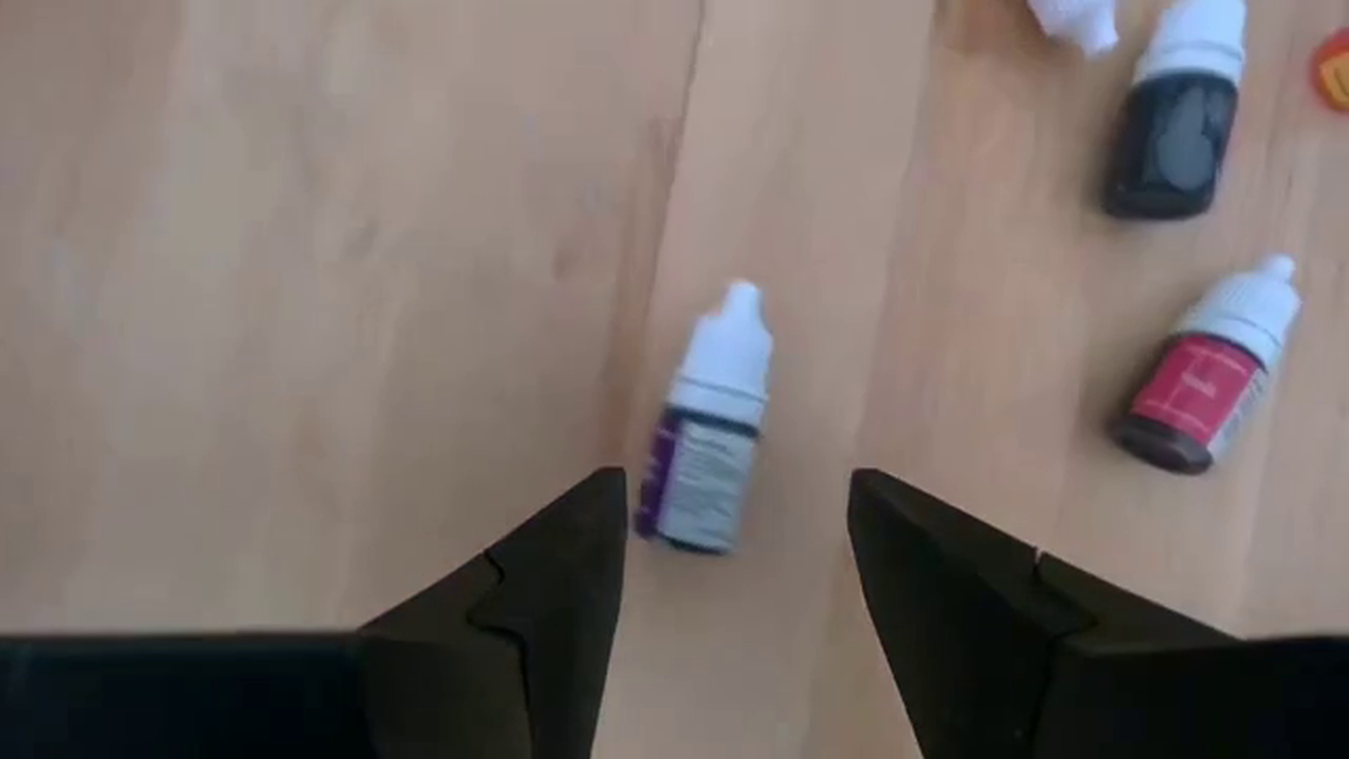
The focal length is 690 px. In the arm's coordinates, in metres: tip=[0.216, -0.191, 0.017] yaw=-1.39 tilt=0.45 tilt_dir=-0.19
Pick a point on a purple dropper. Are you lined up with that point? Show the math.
Purple dropper: at (709, 429)
Where the gripper would land: (720, 495)
Error right in the picture ≈ -0.002 m
Error up in the picture ≈ 0.013 m
Picture right, in the arm's axes = (cos(yaw), sin(yaw)) = (cos(-1.39), sin(-1.39)) = (0.180, -0.984)
Picture up, in the arm's axes = (-sin(yaw), cos(yaw)) = (0.984, 0.180)
Move = error right × picture right + error up × picture up = -0.002 × (0.180, -0.984) + 0.013 × (0.984, 0.180) = (0.012, 0.004) m
New position = tip + move = (0.216, -0.191) + (0.012, 0.004) = (0.228, -0.187) m
Length of the move = √(0.012² + 0.004²) = 0.013 m
Lined up (within 0.02 m)? 0.013 < 0.02, so yes
